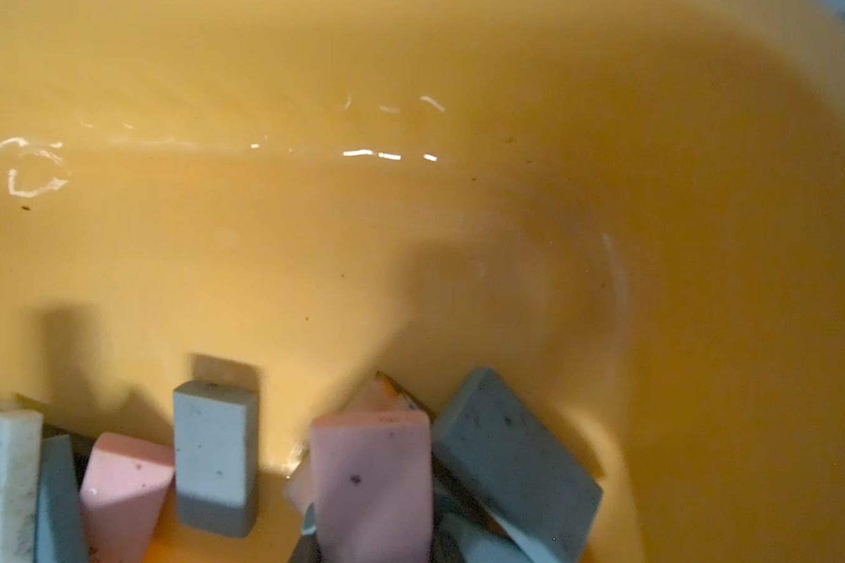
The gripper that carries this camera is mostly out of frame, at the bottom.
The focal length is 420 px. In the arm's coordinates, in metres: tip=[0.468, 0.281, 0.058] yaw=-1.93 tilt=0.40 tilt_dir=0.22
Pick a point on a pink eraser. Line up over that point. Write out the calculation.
Pink eraser: pixel (374, 473)
Where the gripper would land: (367, 550)
Error right in the picture ≈ 0.003 m
Error up in the picture ≈ 0.020 m
Picture right, in the arm's axes = (cos(yaw), sin(yaw)) = (cos(-1.93), sin(-1.93)) = (-0.352, -0.936)
Picture up, in the arm's axes = (-sin(yaw), cos(yaw)) = (0.936, -0.352)
Move = error right × picture right + error up × picture up = 0.003 × (-0.352, -0.936) + 0.020 × (0.936, -0.352) = (0.018, -0.010) m
Goal = tip + move = (0.468, 0.281) + (0.018, -0.010) = (0.486, 0.271) m
Distance to move = √(0.018² + (-0.010)²) = 0.021 m
Lined up before the move (within 0.02 m)? 0.021 ≥ 0.02, so no
